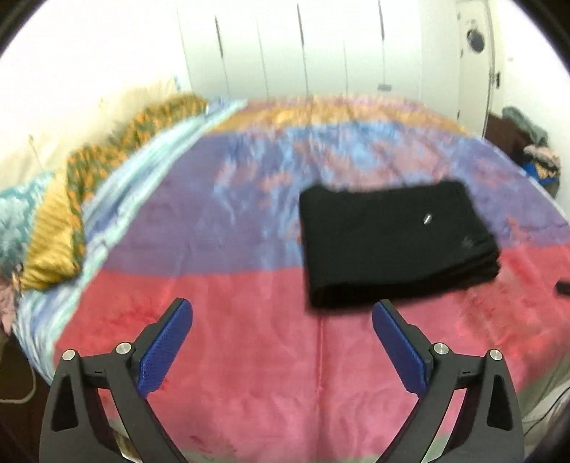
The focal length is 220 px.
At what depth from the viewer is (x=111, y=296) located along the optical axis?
1.011 ft

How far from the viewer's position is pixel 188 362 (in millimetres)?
224

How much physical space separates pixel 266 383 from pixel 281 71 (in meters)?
2.448

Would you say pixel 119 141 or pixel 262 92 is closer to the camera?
pixel 119 141

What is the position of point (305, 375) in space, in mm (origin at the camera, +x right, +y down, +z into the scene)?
(23, 156, 208)

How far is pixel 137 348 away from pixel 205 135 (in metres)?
1.009

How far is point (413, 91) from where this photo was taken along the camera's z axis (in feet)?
5.941

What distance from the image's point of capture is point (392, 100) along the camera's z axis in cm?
126.6

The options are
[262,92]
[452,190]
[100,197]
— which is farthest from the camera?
[262,92]

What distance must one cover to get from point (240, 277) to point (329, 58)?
2333mm

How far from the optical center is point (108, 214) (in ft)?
1.637

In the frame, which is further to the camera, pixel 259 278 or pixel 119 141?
pixel 119 141

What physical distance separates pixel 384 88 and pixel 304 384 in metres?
2.575

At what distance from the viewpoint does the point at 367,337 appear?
232mm

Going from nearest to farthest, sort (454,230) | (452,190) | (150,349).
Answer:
(150,349), (454,230), (452,190)

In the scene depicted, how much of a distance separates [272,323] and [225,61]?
2.503 m

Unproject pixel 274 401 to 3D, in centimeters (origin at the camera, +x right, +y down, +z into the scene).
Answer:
(-1.1, 17.7, 18.6)

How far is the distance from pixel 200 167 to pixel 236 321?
0.527 m

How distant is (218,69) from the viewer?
1852 millimetres

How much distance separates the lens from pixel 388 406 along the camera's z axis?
0.532 ft

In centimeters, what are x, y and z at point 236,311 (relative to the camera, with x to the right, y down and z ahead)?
(-6.4, 10.7, 28.2)

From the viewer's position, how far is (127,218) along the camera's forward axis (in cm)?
49.5

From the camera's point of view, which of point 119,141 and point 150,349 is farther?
point 119,141
